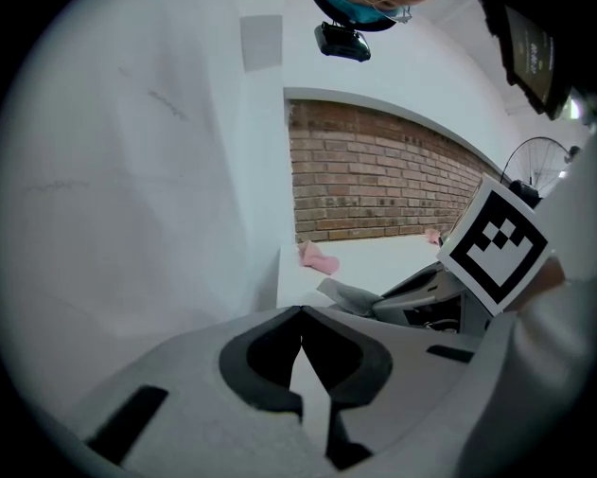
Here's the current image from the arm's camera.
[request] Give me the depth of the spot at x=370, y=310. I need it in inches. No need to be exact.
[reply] 7 inches
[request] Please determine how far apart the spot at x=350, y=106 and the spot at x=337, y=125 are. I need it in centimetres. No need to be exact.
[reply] 15 centimetres
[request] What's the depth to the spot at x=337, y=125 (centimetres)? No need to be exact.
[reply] 60 centimetres
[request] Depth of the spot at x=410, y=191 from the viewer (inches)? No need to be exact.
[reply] 29 inches
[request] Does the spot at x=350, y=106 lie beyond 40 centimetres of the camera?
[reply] yes
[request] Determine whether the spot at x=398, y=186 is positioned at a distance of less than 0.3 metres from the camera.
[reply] no
